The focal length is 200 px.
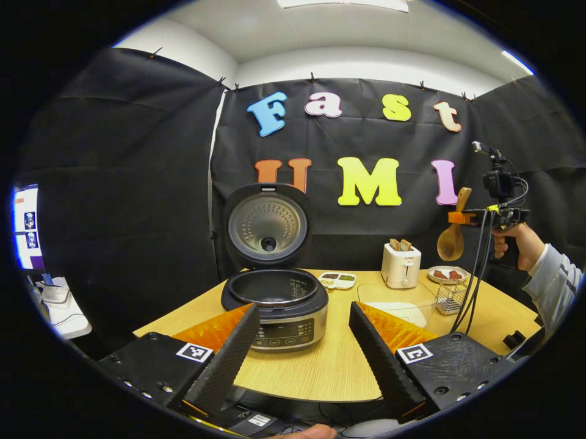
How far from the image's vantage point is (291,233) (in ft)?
1.625

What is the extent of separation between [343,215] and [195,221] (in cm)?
80.6

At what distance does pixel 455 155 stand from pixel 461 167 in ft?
0.290

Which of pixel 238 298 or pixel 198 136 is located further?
pixel 198 136

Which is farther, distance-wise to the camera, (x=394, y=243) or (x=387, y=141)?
(x=387, y=141)

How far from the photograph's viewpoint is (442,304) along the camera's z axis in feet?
1.295

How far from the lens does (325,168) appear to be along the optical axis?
3.177 ft

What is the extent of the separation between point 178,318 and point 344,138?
1.129 m

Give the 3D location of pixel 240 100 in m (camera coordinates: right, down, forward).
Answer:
(-0.372, -0.895, 1.036)

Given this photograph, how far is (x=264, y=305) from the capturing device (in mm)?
310

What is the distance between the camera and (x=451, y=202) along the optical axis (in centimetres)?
77.5

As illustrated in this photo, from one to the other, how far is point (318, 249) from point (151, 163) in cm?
99.5

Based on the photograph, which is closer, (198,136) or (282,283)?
(282,283)

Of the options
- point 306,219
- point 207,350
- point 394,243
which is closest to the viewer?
point 207,350

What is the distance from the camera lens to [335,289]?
0.660 m

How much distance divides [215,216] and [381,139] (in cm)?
105.5

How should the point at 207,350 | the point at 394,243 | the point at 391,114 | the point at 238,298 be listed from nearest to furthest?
the point at 207,350 → the point at 238,298 → the point at 394,243 → the point at 391,114

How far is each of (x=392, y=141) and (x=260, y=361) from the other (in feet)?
3.810

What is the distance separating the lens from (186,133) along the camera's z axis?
0.867m

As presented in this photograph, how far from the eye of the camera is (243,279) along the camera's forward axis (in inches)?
17.61

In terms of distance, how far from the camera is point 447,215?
793mm

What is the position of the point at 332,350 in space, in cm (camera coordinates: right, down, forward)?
(7.5, 31.5, 31.5)

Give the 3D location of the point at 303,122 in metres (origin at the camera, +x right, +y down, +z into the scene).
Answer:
(0.044, -0.626, 0.977)
